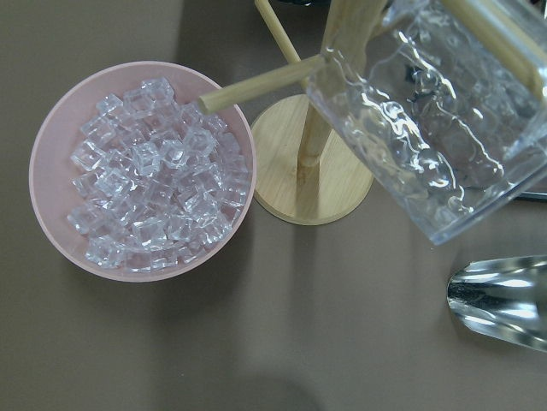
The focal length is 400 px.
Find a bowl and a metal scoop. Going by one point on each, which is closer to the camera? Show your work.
Bowl: at (52, 170), depth ~ 36.8 cm
Metal scoop: at (497, 295), depth ~ 40.7 cm
Depths: 36.8 < 40.7
Closer: bowl
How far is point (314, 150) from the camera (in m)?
0.38
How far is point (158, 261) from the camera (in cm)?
36.1
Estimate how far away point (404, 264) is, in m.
0.43
